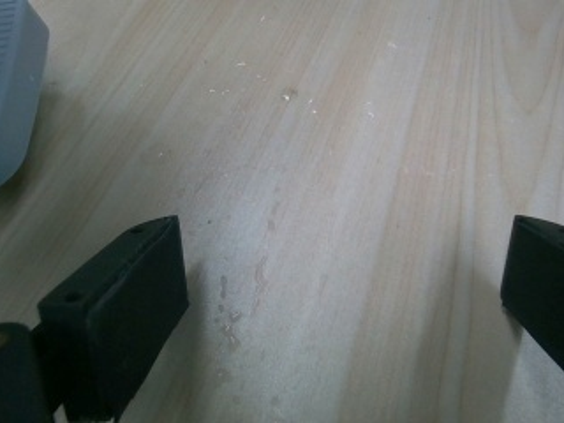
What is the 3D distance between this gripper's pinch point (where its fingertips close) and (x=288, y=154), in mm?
32

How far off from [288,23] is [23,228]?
11.8 centimetres

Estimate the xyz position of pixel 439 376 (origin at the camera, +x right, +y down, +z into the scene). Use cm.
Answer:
(3.8, 4.0, 9.0)

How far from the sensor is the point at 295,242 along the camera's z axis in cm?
10.8

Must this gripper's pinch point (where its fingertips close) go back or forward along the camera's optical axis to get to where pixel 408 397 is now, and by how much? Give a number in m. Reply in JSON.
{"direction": "back", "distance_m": 0.025}

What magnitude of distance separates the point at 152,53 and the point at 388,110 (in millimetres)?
91

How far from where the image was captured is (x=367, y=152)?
0.400ft

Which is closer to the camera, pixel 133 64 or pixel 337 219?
pixel 337 219

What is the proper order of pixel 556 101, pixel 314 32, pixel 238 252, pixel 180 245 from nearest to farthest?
1. pixel 180 245
2. pixel 238 252
3. pixel 556 101
4. pixel 314 32

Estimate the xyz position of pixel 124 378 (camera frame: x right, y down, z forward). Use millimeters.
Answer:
(-27, 28, 66)

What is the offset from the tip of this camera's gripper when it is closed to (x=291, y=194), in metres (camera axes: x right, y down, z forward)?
(-0.014, -0.013, 0.003)

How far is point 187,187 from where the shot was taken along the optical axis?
0.119m

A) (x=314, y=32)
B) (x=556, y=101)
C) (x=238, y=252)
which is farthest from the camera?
(x=314, y=32)

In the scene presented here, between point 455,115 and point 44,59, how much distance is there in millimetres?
130

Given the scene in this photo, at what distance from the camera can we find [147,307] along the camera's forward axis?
0.073 metres

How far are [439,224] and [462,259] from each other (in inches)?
0.47

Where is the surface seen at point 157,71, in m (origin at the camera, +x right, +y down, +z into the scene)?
(-0.045, -0.052, 0.144)

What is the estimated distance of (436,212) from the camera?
0.363ft

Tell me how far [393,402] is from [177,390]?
0.168ft

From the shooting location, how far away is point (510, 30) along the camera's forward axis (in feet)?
0.484

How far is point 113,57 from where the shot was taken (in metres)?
0.148

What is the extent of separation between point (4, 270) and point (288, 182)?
82 mm

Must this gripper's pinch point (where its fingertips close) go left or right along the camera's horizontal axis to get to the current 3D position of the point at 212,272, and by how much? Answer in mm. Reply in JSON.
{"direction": "left", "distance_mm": 36}

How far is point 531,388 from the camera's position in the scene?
0.087 m

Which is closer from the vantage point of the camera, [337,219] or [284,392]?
[284,392]

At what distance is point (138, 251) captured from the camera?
72mm

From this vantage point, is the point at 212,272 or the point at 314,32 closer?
the point at 212,272
